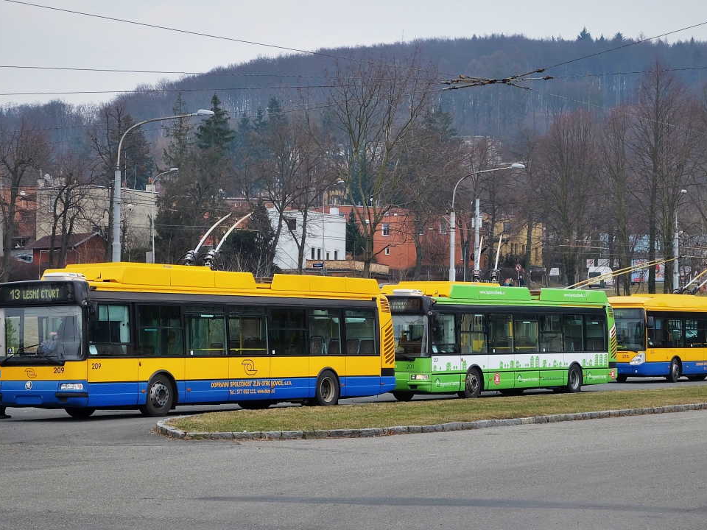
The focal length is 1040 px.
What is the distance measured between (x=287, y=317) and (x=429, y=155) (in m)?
31.7

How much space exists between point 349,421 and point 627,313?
2105 centimetres

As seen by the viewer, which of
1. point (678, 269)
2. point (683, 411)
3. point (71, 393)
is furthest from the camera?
point (678, 269)

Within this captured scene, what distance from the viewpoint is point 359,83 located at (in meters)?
46.8

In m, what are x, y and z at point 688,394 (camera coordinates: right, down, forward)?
(8.58, 3.33, 26.56)

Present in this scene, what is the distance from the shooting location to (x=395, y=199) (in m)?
68.9

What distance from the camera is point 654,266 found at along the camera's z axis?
223ft

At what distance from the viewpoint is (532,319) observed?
28894 mm

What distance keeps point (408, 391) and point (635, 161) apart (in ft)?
165

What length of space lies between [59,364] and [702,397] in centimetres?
1564

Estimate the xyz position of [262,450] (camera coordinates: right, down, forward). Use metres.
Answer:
(-1.25, 2.54, 14.32)

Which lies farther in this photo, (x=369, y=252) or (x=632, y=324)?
(x=369, y=252)

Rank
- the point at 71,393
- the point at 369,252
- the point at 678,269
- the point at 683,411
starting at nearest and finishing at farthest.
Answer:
the point at 71,393, the point at 683,411, the point at 369,252, the point at 678,269

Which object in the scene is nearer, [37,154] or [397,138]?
[397,138]

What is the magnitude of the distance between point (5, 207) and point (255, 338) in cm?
5577

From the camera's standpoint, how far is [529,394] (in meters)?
29.0

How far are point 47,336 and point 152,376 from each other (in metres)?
2.09

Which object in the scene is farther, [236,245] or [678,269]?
[236,245]

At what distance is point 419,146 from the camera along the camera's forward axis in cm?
4826

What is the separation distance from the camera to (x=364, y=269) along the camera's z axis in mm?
44968

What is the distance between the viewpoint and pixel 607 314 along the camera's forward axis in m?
31.9

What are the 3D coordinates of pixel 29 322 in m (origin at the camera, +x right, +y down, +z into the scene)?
(-5.89, 1.04, 19.05)

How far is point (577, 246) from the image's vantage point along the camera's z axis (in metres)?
68.9
